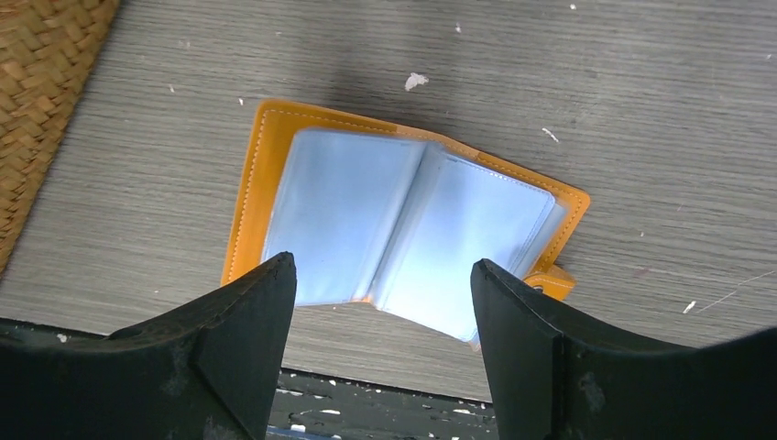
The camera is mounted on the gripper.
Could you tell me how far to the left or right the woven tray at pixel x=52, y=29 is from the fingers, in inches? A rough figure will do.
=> 5 inches left.
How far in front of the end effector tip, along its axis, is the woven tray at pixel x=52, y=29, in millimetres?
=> About 67 millimetres.
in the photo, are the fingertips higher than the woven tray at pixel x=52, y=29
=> No.
